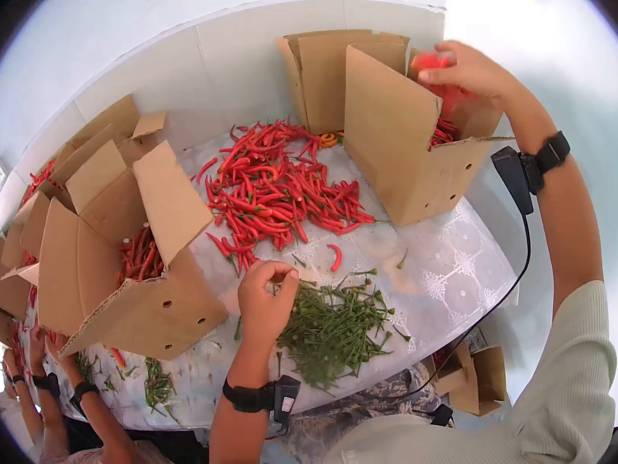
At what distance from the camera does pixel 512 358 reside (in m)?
0.674

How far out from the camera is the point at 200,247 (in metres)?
0.441

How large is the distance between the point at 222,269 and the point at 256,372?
0.210 m

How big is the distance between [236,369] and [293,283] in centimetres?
13.9

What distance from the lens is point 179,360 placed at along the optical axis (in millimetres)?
323

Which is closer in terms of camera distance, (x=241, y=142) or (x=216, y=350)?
(x=216, y=350)

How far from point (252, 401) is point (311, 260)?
0.248 metres

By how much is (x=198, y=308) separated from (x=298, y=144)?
0.446 metres

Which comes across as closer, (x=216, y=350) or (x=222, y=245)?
(x=216, y=350)

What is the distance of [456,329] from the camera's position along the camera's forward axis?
1.054 ft

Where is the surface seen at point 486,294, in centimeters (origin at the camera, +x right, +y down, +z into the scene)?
(32.8, 11.2, 33.7)

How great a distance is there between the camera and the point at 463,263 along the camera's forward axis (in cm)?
37.2

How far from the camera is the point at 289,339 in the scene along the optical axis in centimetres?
33.3

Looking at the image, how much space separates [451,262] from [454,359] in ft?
2.158

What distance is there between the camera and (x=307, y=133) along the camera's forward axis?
1.863 ft

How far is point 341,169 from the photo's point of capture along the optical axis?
1.682 feet

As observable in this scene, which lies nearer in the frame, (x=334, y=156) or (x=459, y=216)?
(x=459, y=216)

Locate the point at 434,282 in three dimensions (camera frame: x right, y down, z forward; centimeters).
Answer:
(21.6, 8.5, 36.2)

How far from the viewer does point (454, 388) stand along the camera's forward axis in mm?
734

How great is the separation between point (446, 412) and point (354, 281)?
1.123 feet

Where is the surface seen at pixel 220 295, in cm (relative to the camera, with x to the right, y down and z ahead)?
(-15.6, 10.9, 38.4)

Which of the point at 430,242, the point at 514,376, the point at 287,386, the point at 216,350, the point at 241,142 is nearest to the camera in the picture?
the point at 287,386

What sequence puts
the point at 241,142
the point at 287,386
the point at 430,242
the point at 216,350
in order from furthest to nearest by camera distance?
the point at 241,142 → the point at 430,242 → the point at 216,350 → the point at 287,386
